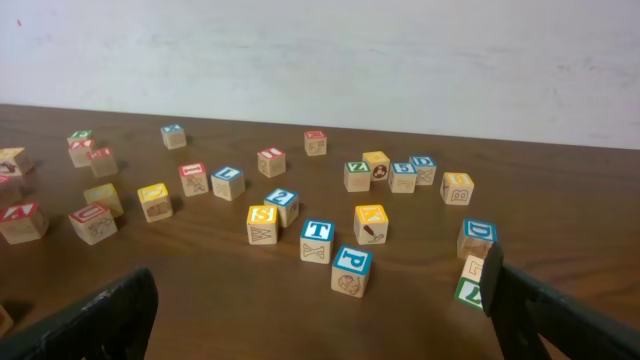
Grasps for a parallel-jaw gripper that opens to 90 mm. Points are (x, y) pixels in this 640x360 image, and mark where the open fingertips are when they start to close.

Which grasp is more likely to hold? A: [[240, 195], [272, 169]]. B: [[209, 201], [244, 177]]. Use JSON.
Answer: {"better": "B", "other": "finger_hits_object"}

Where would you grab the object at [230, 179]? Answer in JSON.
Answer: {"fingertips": [[207, 203], [246, 176]]}

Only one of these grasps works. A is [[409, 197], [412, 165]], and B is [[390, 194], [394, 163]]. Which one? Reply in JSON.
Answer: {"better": "A", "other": "blocked"}

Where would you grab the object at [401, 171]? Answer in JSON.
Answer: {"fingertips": [[379, 184], [422, 190]]}

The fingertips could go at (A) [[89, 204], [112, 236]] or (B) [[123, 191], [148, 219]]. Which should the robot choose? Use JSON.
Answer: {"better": "A", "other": "slips"}

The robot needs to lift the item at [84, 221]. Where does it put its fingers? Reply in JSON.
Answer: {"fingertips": [[70, 232], [124, 223]]}

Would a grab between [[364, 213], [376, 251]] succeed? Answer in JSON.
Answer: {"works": true}

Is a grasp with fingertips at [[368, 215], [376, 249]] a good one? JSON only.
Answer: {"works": true}

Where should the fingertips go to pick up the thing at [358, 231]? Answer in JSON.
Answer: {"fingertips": [[345, 231], [392, 230]]}

